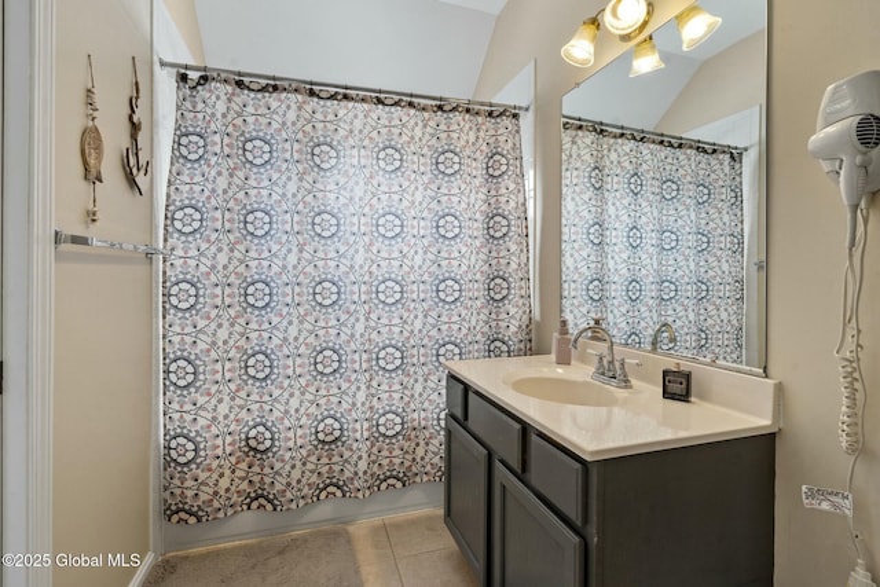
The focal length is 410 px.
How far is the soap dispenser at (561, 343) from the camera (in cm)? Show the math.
Edge pixels: (563, 316), (562, 365)
True size ≈ 21.3 cm
Size in pixels = sqrt((563 - 562)^2 + (365 - 316)^2) = 49 px
Depth = focal length * true size / size in pixels = 410 * 21.3 / 49 = 178.2 cm
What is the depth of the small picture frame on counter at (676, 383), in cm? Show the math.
Edge pixels: (678, 368), (678, 401)
True size ≈ 10.4 cm
Size in pixels = 401 - 368 = 33 px
Depth = focal length * true size / size in pixels = 410 * 10.4 / 33 = 129.2 cm
